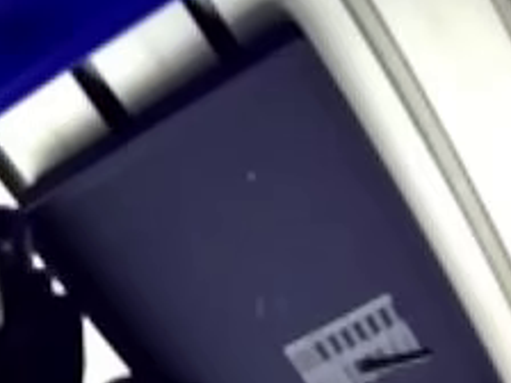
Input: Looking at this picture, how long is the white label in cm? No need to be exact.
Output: about 5 cm
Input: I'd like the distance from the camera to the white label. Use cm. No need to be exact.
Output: about 36 cm
